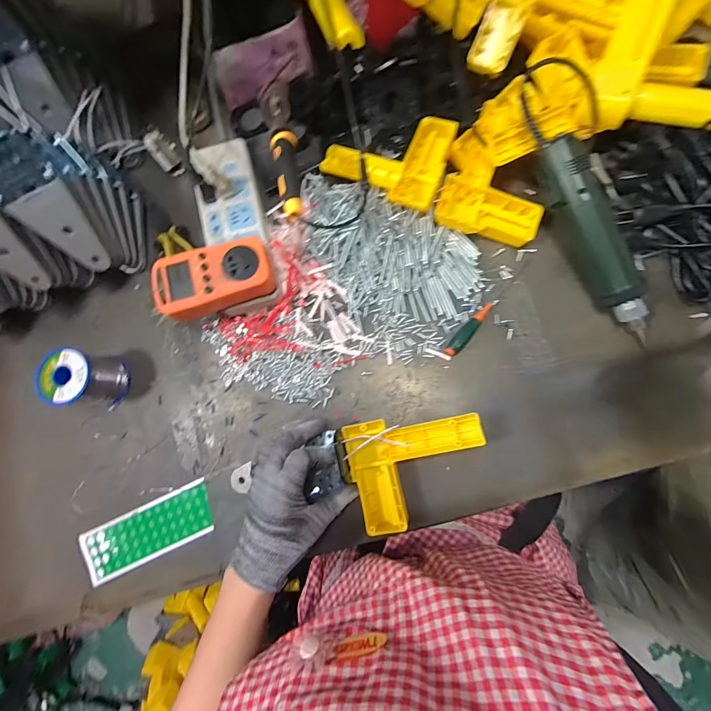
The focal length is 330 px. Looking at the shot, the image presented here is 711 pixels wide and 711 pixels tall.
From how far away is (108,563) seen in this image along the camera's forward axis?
408mm

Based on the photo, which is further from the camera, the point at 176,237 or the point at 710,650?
the point at 710,650

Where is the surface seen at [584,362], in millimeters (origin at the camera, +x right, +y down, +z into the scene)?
(257, 8, 375)

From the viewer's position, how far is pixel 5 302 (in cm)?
42.4

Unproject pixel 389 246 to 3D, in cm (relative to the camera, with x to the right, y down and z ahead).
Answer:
(4.1, -13.3, 40.5)

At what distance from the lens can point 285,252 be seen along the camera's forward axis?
0.417m

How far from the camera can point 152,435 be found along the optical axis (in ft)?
1.411

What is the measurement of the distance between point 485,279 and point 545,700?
1.178 ft

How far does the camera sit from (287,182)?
1.068 ft

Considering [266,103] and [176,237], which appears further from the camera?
[176,237]

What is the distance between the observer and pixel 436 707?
7.53 inches

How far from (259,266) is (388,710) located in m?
0.368

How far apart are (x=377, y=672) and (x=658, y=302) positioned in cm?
46.5

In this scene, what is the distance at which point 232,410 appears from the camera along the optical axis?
418mm

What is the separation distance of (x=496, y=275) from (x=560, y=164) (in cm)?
12.7

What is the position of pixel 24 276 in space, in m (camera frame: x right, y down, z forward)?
(-0.403, -0.096, 0.406)

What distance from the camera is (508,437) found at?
38.1 centimetres

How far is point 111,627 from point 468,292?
1731mm

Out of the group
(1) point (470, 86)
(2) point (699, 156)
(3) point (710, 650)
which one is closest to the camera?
(2) point (699, 156)

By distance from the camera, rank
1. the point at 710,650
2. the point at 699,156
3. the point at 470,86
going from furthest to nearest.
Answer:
the point at 710,650
the point at 470,86
the point at 699,156

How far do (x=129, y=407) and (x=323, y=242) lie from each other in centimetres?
33.2

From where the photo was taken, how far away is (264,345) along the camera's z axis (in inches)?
16.57

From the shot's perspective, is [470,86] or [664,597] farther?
[664,597]
